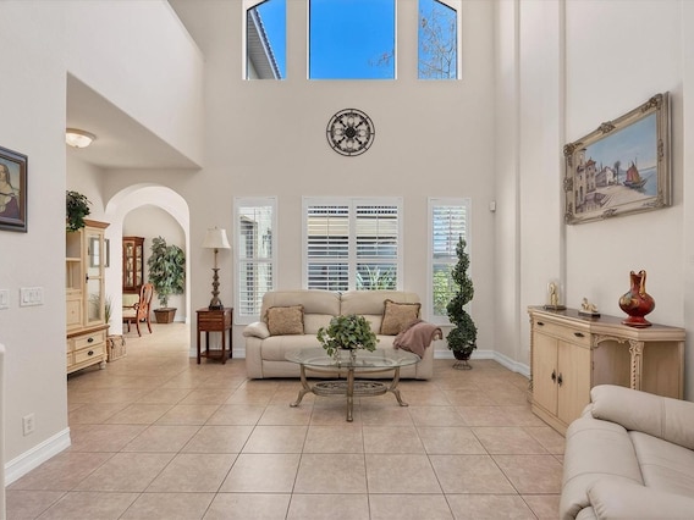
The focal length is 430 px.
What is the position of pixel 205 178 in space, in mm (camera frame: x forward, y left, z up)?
(6178, 2039, 1173)

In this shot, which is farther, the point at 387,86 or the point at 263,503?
the point at 387,86

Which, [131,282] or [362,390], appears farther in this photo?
[131,282]

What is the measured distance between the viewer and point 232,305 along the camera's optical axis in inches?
243

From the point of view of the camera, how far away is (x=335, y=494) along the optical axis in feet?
8.18

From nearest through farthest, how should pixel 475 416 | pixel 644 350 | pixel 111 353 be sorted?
1. pixel 644 350
2. pixel 475 416
3. pixel 111 353

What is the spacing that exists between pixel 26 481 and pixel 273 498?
5.13 feet

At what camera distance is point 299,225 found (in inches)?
244

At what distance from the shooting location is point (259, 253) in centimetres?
621

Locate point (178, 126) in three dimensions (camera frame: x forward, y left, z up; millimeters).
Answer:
(5252, 2065, 1642)

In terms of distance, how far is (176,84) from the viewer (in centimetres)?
518

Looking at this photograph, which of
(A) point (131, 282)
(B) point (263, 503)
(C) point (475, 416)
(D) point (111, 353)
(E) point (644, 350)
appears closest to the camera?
(B) point (263, 503)

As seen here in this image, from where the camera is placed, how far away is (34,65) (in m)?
2.79

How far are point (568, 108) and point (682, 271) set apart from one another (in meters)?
2.14

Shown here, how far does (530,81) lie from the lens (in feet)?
16.6

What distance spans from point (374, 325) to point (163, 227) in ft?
23.1

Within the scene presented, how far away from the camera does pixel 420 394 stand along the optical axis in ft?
14.7

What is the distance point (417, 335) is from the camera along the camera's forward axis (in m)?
4.91

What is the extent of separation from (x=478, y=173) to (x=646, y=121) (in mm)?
3049

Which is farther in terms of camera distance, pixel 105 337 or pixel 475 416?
pixel 105 337

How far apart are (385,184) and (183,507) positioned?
4.78 m

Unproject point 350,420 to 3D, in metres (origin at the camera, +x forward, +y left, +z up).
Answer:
(3.68, -0.03, -1.38)

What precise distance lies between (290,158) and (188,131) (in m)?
1.40
